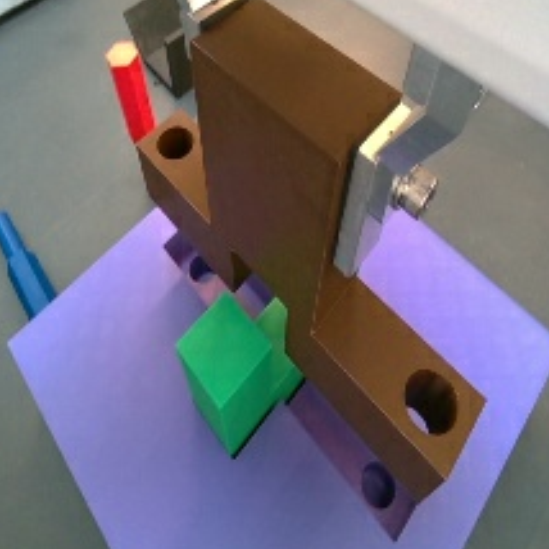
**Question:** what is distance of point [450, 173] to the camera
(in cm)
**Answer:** Roughly 36.0 centimeters.

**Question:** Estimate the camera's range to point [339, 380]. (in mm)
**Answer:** Roughly 170 millimeters.

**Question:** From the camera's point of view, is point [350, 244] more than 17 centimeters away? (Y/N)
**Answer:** N.

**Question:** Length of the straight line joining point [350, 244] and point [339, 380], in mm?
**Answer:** Roughly 55 millimeters.

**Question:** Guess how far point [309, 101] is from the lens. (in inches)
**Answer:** Roughly 4.7 inches.

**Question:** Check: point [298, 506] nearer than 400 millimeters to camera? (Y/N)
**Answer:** Y.

